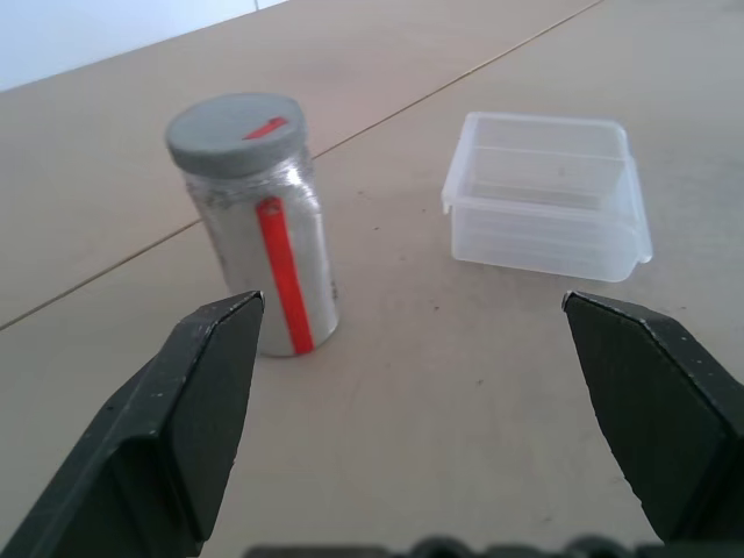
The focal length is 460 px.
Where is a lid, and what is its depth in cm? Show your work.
Pixel: (230, 136)
Endpoints: (170, 151), (304, 118)
Apparent size = sqrt((304 - 170)**2 + (151 - 118)**2) = 138 px
Real size ~ 5.1 cm
Distance = focal length * real size / apparent size = 460 * 5.1 / 138 = 17.0 cm
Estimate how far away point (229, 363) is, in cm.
8.0
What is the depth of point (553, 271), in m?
0.255
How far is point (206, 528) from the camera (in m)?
0.070
